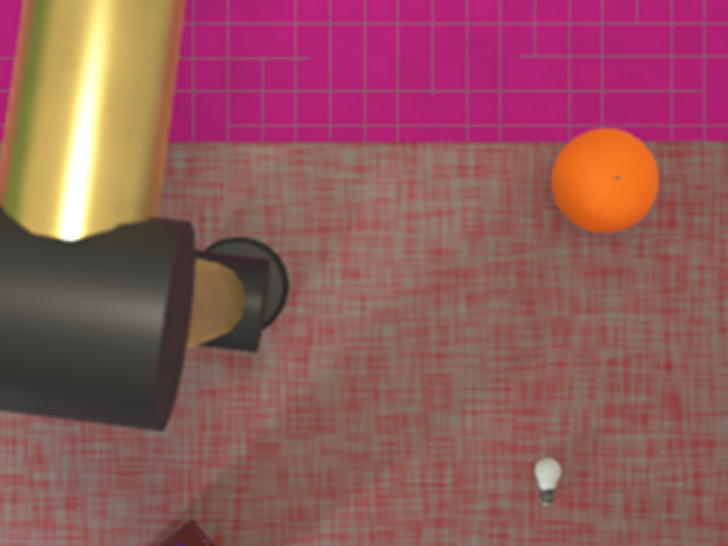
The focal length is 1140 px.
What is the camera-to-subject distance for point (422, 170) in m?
0.90

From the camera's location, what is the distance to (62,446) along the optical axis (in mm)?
896

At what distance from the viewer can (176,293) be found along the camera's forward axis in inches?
11.86

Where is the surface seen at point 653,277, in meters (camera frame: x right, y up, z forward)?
(0.227, -0.003, 0.901)

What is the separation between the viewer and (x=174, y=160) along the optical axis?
35.05 inches

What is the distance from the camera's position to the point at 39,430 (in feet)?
2.94

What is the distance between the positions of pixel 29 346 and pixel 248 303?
1.264ft

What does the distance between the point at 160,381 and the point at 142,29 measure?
0.306 ft

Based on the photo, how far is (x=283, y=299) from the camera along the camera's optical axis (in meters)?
0.86

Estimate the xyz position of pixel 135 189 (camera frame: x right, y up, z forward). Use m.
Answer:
(-0.061, 0.022, 0.301)

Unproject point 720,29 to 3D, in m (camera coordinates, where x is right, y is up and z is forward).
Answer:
(0.485, 0.331, 1.550)

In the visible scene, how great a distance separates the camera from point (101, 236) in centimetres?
29.2

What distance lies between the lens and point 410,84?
1.54 meters

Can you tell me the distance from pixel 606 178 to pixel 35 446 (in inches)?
19.05

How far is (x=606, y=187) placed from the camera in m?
0.83
